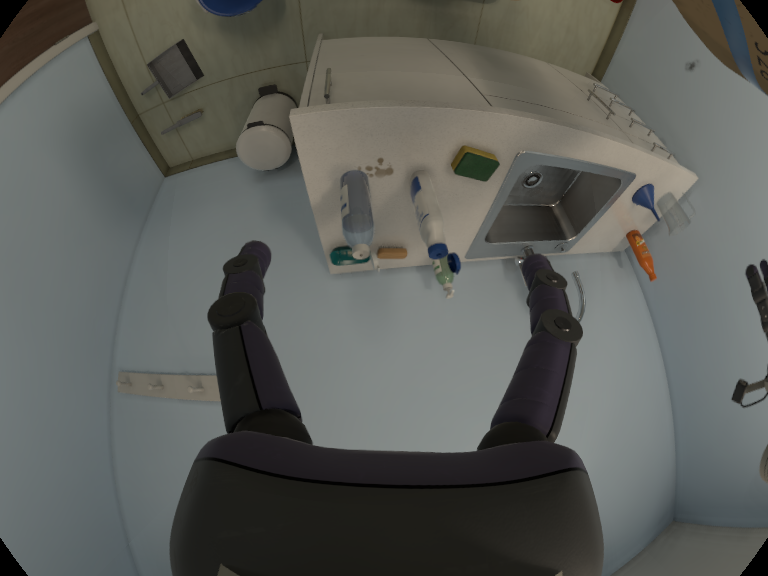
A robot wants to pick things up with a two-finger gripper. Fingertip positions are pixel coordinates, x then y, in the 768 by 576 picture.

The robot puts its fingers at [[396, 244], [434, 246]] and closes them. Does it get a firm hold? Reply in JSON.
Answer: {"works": false, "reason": "finger_hits_object"}

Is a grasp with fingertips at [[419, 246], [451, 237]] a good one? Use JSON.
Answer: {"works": true}

